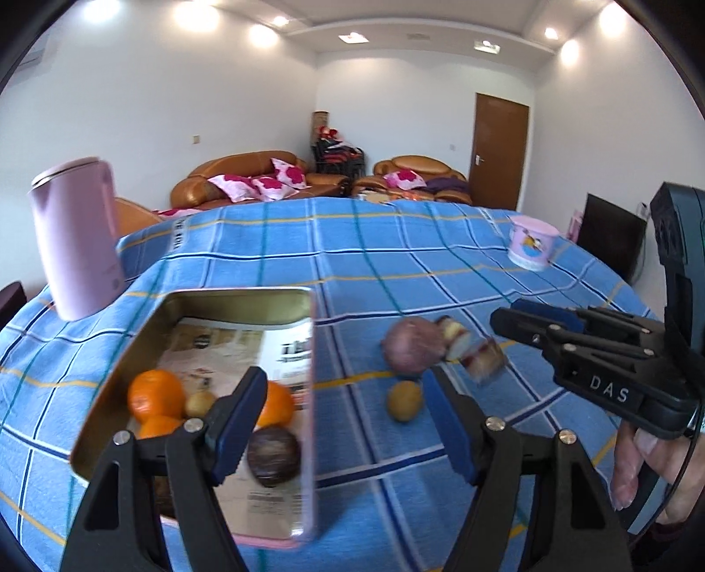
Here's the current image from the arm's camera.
> I need the actual distance from the purple fruit located at (410, 350) to the small pink cup located at (531, 247), not the on-screen one.
Options: 14.0 cm | 8.5 cm | 37.7 cm | 22.9 cm
37.7 cm
> Depth of the kiwi located at (404, 401) from the viewer?
Options: 17.1 cm | 33.8 cm
17.1 cm
> Say how much deeper the spot at (246, 88) sits than the purple fruit located at (410, 350).
Options: 109.5 cm | 210.8 cm
210.8 cm
> Please report the distance between the lens and the pink tin tray located at (311, 423).
Options: 12.9 cm | 18.7 cm
12.9 cm
